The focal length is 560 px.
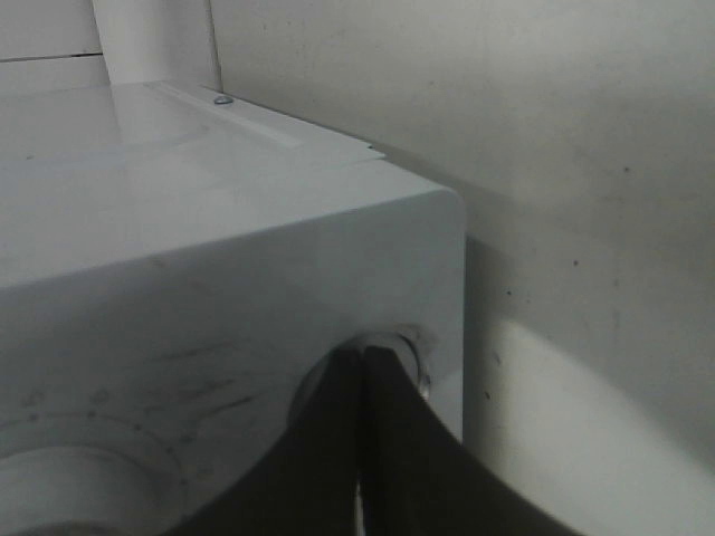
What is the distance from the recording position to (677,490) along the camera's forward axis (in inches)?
4.40

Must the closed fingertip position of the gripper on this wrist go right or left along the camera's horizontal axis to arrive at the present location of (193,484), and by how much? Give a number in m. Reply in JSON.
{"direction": "left", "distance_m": 0.032}

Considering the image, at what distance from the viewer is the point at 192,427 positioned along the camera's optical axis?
104mm

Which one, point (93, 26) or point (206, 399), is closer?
point (206, 399)

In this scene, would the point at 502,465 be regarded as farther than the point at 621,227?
Yes

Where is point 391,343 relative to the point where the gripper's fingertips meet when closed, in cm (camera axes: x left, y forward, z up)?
(-0.7, 0.3, 1.0)

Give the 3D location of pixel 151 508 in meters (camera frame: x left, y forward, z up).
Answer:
(0.035, 0.096, -0.045)

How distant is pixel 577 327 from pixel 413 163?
0.226 feet

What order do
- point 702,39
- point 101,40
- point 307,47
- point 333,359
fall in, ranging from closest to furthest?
point 702,39, point 333,359, point 307,47, point 101,40

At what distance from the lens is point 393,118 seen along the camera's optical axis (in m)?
0.175

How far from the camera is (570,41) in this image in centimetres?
11.2

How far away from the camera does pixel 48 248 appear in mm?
95

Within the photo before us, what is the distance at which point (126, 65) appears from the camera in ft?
2.071

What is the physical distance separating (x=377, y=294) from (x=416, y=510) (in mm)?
58

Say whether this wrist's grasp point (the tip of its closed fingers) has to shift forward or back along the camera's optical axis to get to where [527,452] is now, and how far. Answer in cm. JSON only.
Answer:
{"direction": "forward", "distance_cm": 3.0}

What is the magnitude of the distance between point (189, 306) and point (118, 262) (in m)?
0.014

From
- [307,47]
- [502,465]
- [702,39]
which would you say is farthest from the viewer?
[307,47]

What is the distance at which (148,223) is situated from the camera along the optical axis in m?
0.104

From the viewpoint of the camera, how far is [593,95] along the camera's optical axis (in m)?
0.110

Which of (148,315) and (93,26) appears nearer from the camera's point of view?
(148,315)

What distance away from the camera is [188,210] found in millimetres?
111

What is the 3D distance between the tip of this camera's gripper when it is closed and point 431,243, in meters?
0.036

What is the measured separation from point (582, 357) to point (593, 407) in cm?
1.1

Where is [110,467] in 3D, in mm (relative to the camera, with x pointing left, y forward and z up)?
(41, 94, -37)

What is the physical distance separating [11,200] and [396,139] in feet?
0.345

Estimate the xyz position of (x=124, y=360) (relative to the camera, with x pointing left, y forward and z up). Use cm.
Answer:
(3.9, 9.4, -1.9)

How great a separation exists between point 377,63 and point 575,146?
0.269 ft
